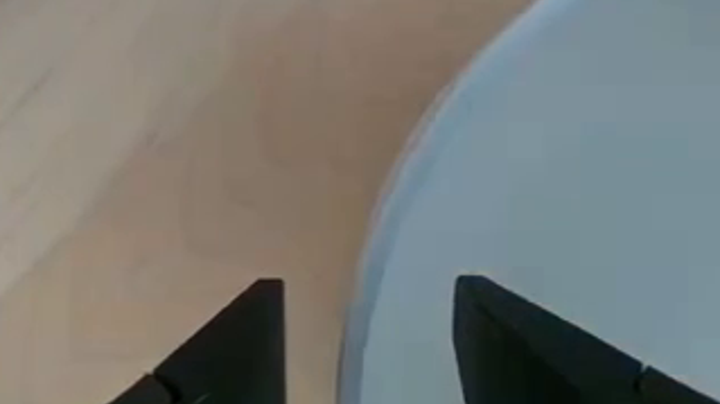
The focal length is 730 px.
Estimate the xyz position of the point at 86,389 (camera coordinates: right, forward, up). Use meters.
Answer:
(-0.062, 0.161, -0.042)

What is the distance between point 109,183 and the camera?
15.2 cm

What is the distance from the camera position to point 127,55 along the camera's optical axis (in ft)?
0.48

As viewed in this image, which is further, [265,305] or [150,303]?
[150,303]

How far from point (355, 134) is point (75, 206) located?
2.44 inches

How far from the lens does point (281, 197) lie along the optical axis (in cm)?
15.8

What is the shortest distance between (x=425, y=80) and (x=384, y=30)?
0.01 metres

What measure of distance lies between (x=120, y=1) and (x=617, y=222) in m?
0.12

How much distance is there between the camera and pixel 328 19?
15.2 centimetres

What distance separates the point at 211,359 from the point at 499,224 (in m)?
0.09

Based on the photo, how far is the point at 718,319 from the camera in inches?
6.78

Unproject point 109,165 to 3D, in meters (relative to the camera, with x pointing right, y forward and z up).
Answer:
(-0.053, 0.151, 0.008)

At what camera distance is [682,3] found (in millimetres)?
136

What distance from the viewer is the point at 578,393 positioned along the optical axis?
72mm

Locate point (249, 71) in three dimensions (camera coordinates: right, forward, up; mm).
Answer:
(-23, 151, 28)

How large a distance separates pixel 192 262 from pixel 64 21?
0.189 feet

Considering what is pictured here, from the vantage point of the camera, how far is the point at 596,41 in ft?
0.46

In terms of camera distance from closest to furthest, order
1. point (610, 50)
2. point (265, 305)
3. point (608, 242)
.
point (265, 305)
point (610, 50)
point (608, 242)

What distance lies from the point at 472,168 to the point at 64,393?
103 mm

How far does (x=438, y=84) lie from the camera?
158 mm

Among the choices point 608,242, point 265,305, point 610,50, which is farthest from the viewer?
point 608,242

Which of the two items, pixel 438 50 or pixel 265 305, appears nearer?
pixel 265 305
